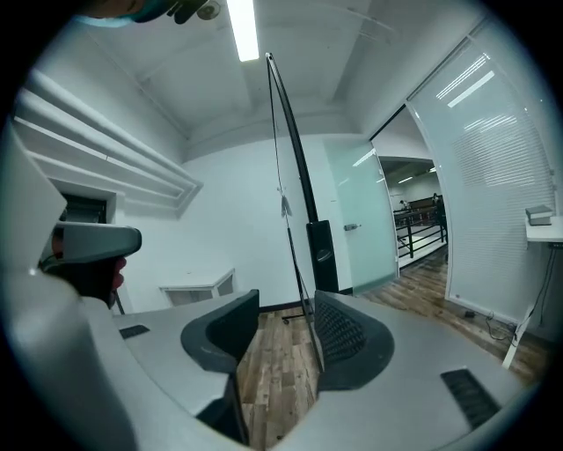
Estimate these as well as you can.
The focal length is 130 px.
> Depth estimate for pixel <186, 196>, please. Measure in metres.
The depth is 1.800 metres.
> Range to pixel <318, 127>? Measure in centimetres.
Estimated at 192.0 centimetres.
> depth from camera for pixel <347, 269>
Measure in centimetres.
Somewhere near 178.9 centimetres.
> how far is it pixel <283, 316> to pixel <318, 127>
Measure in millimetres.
Roughly 3018 millimetres.
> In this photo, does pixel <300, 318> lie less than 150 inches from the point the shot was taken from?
Yes.
